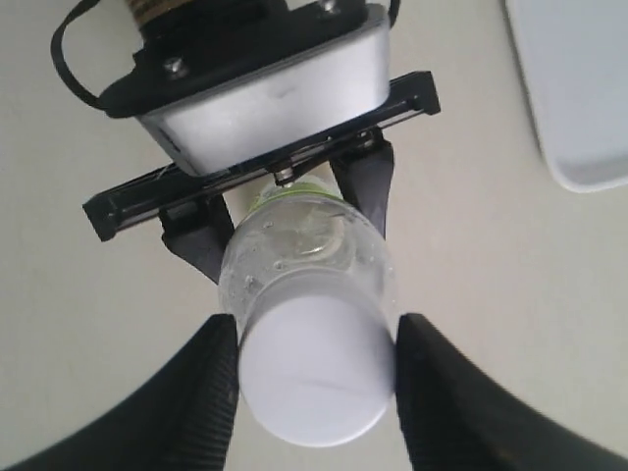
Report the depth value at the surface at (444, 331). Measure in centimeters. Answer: Approx. 36.0 cm.
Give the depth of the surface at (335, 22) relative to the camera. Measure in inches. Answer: Approx. 5.3 in.
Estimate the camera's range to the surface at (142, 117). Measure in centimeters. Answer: Approx. 13.0 cm.
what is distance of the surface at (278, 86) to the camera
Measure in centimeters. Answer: Approx. 13.1 cm.
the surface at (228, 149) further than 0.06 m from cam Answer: Yes.
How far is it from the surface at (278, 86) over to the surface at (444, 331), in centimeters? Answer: Approx. 28.0 cm.
